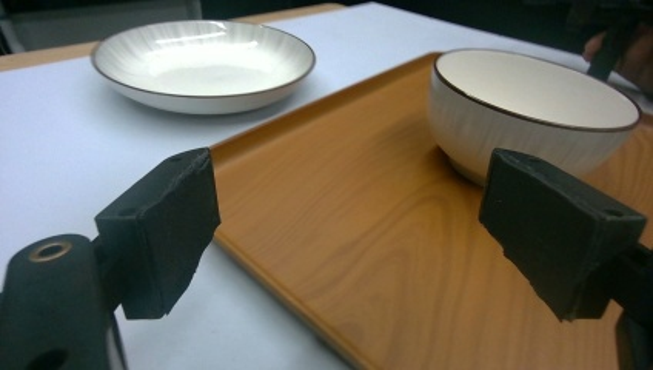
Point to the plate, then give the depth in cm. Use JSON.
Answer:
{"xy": [205, 65], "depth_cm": 32.9}

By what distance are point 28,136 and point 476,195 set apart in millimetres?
295

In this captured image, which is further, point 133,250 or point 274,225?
point 274,225

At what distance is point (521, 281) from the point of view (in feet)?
0.532

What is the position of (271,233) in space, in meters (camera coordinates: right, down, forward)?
(-0.027, 0.025, 0.171)

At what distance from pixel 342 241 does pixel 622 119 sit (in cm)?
17.1

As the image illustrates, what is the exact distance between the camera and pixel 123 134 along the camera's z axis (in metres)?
0.231

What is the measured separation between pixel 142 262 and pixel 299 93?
0.266m

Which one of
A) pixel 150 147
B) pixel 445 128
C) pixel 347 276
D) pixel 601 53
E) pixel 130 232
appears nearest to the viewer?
pixel 130 232

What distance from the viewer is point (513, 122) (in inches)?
6.55

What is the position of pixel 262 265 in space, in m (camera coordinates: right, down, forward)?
(-0.029, 0.038, 0.154)

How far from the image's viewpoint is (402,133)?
0.266 meters

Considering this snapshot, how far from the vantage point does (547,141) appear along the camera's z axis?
16.5 centimetres

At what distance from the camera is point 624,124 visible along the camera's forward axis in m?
0.180

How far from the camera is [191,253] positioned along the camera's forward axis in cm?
7.8

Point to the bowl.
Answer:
[530, 108]

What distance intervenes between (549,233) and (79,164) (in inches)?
9.40

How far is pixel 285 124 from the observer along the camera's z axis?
0.811 ft

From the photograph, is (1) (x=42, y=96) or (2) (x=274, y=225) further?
(1) (x=42, y=96)
